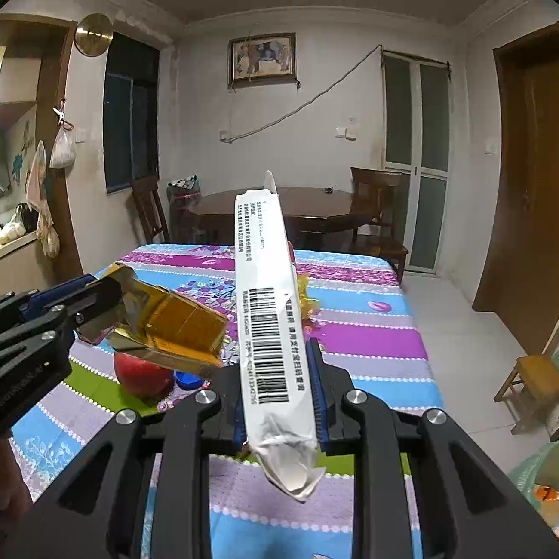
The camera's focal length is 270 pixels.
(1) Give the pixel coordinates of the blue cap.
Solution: (188, 381)
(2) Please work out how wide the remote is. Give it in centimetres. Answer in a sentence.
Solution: I don't see any remote in this image.
